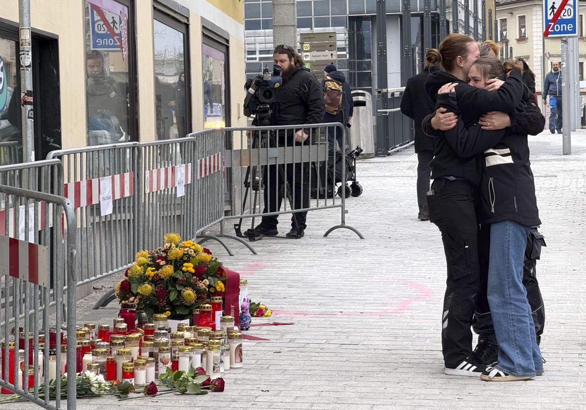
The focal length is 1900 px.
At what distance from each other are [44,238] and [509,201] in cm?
241

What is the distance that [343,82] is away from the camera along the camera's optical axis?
92.7 feet

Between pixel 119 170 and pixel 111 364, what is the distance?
3.70m

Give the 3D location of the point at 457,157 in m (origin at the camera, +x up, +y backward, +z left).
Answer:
(0.23, -9.37, -0.81)

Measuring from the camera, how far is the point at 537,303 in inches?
392

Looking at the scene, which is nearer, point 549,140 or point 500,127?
point 500,127

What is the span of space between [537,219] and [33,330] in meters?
2.62

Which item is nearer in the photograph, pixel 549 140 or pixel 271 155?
pixel 271 155

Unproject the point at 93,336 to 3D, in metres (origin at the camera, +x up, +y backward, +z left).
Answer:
(-0.72, -10.40, 1.09)

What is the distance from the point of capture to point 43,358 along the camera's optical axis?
873 cm

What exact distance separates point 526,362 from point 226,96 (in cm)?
1932

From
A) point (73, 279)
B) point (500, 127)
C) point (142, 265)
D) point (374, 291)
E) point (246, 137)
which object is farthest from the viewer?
point (246, 137)

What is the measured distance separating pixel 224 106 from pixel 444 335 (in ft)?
61.5

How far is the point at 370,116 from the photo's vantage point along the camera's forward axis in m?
40.8

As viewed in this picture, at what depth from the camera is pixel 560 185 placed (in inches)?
1135

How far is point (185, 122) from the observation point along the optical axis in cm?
2292

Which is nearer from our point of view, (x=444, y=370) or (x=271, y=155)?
(x=444, y=370)

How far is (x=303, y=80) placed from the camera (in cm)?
1961

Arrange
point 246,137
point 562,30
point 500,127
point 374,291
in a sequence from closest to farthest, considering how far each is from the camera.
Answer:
point 500,127 < point 374,291 < point 246,137 < point 562,30

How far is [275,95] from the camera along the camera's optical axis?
19.8 m

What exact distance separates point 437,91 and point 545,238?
9878 millimetres

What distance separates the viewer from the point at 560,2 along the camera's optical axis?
120 ft

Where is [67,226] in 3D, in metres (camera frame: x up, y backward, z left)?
(-0.09, -7.68, 0.92)
